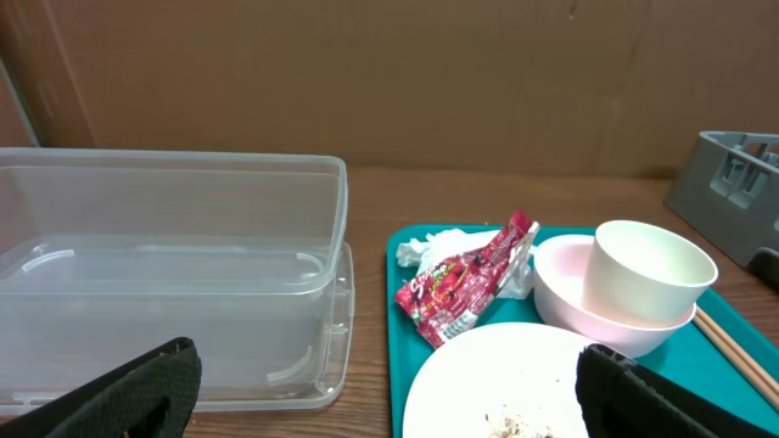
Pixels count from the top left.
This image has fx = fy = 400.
Input: Which side of centre would the white cup appear on in a copy of this photo wrongly mirrored left-to-right twice, right or left?
Output: Right
Input: Imagine wiping the image blank with a sideways stroke beginning at the left border. Does the white cup vanish ahead of the centre point?
Output: No
